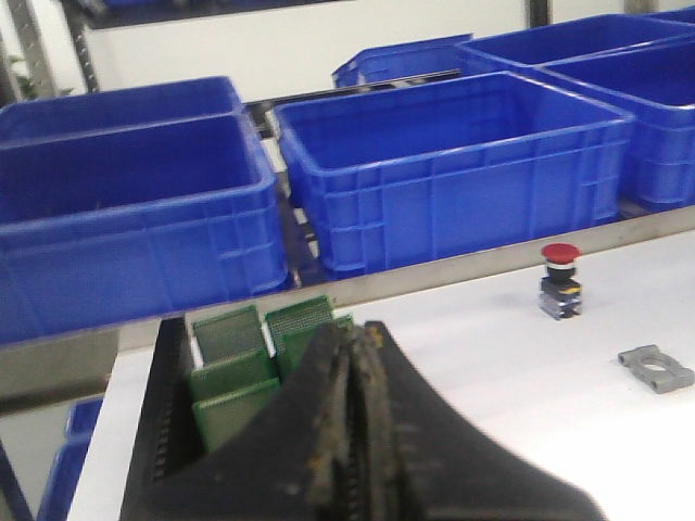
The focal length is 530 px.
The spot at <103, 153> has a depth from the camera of 32.2 inches.
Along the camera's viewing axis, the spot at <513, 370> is 20.2 inches out.
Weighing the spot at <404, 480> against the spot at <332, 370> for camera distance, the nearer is the spot at <404, 480>.
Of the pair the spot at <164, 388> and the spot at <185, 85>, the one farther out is the spot at <185, 85>.
